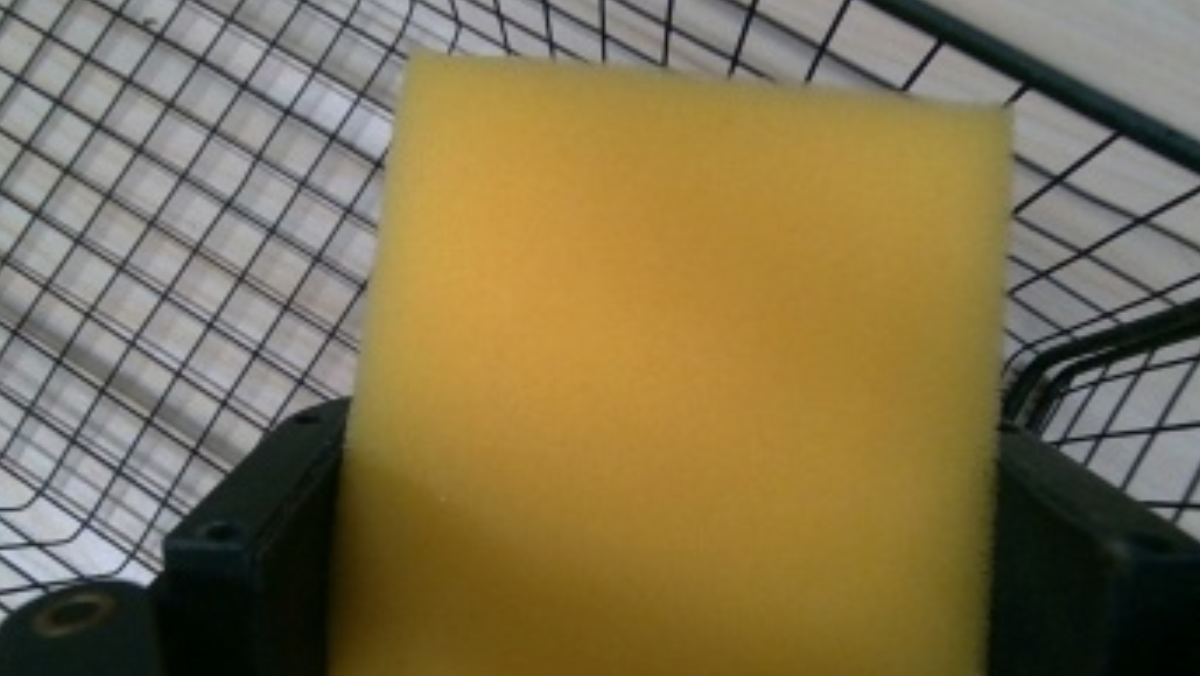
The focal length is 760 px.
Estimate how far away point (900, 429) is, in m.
0.069
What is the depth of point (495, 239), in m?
0.071
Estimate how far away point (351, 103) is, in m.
0.180
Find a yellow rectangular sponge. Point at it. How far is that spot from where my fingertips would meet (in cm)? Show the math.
Where the fingertips would meet: pixel (625, 429), depth ≈ 11.2 cm
Yellow rectangular sponge: pixel (662, 537), depth ≈ 7.0 cm
Ahead = object depth - fingertip depth = 7.0 - 11.2 = -4.2 cm
Right of the fingertips ≈ 0.0 cm
Down from the fingertips ≈ 0.7 cm
Straight-line distance = √(ahead² + right² + down²) = √((-4.2)² + 0.0² + 0.7²) = 4.3 cm
